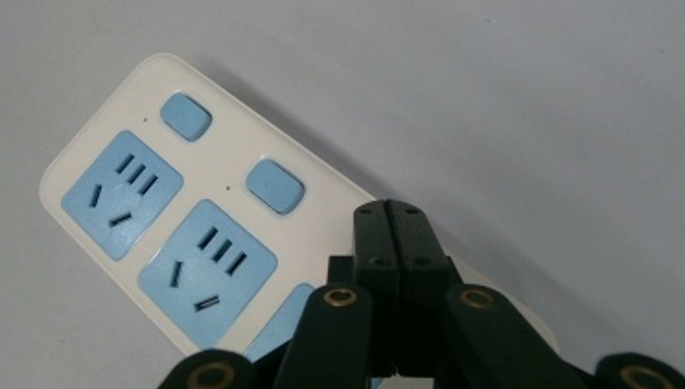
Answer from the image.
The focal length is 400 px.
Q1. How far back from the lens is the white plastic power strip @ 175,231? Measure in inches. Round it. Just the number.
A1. 5

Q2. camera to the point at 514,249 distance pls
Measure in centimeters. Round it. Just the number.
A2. 13

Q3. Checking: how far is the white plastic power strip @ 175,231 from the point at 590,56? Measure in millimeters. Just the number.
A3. 156

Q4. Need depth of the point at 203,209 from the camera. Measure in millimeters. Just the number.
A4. 125

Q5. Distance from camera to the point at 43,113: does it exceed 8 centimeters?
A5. Yes.

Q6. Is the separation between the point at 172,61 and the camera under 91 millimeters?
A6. No.

